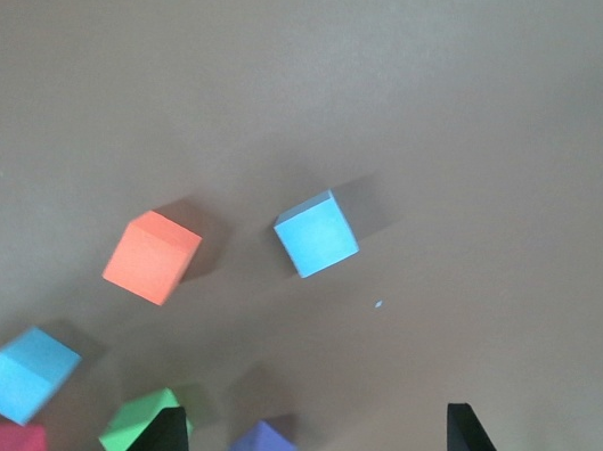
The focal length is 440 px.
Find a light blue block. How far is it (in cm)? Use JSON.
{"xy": [315, 232], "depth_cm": 41.7}
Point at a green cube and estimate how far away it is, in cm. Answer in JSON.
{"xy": [132, 418], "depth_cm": 48.3}
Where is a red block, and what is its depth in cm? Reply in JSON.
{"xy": [14, 450], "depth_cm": 48.0}
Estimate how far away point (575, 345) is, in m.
0.537
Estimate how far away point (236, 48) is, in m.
0.419
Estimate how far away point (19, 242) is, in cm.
45.9
